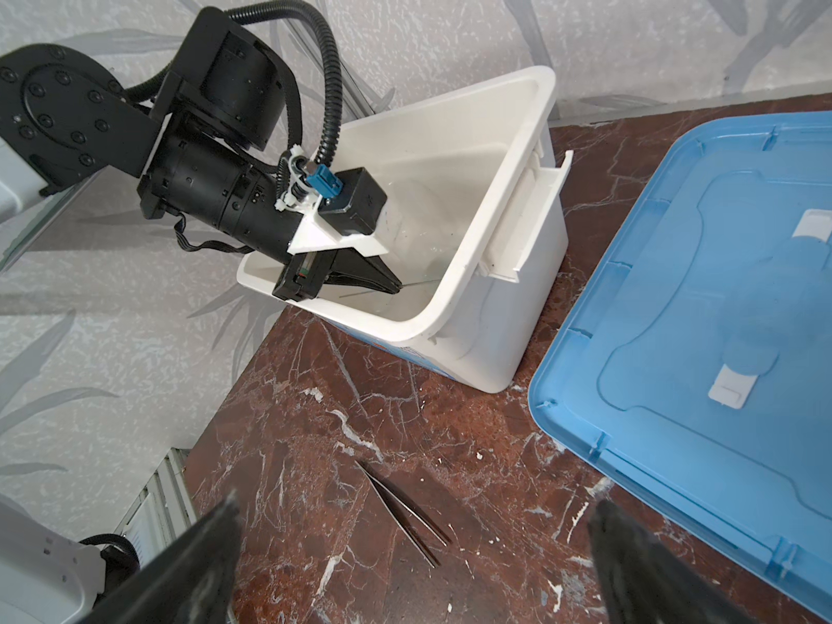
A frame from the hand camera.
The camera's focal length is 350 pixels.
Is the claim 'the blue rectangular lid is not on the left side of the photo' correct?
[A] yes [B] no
A
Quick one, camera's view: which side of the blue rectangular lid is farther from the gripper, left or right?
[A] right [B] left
A
